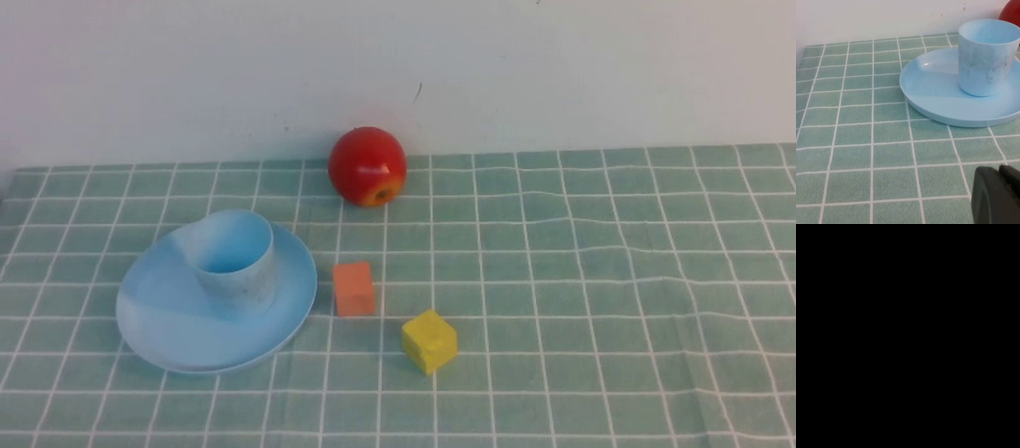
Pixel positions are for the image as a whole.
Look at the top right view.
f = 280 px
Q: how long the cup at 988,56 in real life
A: About 8.8cm
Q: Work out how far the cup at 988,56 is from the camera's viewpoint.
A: About 29.8cm
